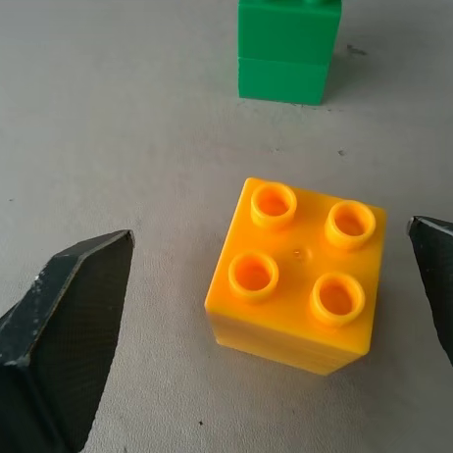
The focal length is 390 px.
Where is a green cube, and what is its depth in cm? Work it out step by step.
Position in the image: (287, 40)
Opposite edges: (238, 23), (337, 23)
Apparent span = 337 − 238 = 99 px
Real span ≈ 3.2 cm
Distance = focal length × real span / apparent span = 390 × 3.2 / 99 = 12.6 cm
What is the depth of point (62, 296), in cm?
6.4
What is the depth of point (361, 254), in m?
0.088
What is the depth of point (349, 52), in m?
0.163
